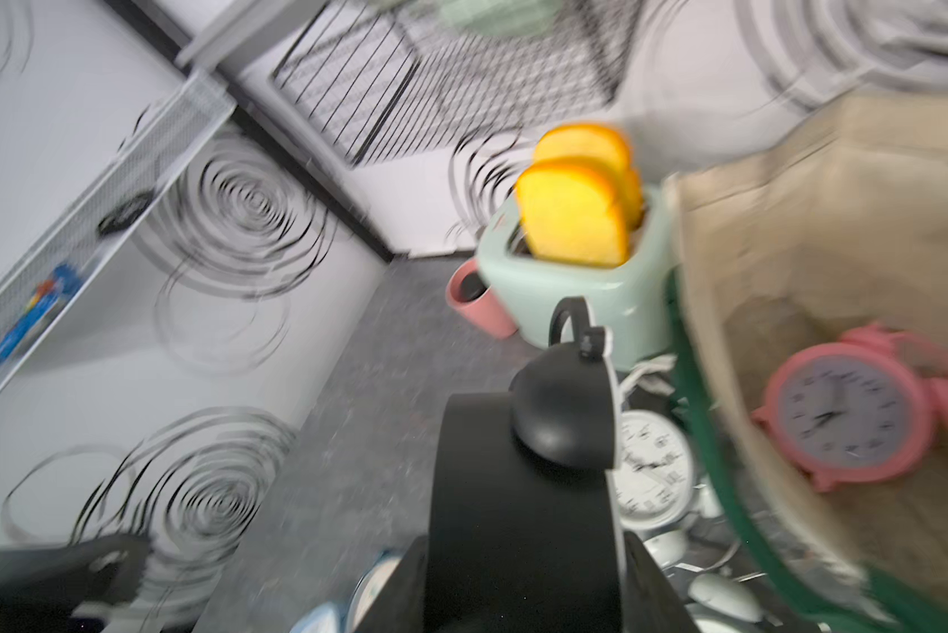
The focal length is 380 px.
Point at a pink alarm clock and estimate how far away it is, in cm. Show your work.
Location: (848, 414)
Edges: (792, 461), (935, 345)
Span in the image = sqrt((935 - 792)^2 + (461 - 345)^2) = 184 px
True span ≈ 14.6 cm
Depth = focal length * true span / span in the image = 380 * 14.6 / 184 = 30.2 cm
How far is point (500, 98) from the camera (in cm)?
48.0
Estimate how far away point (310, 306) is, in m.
0.766
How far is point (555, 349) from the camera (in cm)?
9.4
